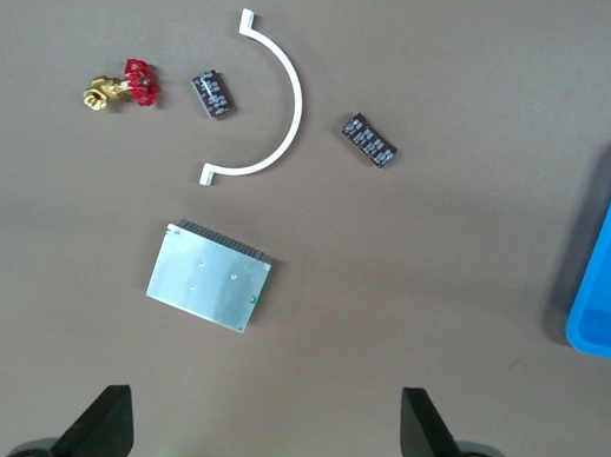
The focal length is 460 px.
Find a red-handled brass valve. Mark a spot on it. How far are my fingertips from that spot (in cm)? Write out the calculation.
Where the fingertips would meet: pixel (266, 412), depth ≈ 16.4 cm
Red-handled brass valve: pixel (140, 87), depth ≈ 49.4 cm
Ahead = object depth - fingertip depth = 49.4 - 16.4 = 33.0 cm
Right of the fingertips ≈ -15.7 cm
Down from the fingertips ≈ -22.7 cm
Straight-line distance = √(ahead² + right² + down²) = √(33.0² + (-15.7)² + (-22.7)²) = 43.0 cm
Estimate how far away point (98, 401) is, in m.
0.137
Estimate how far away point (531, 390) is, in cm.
60.7
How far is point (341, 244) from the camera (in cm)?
56.9
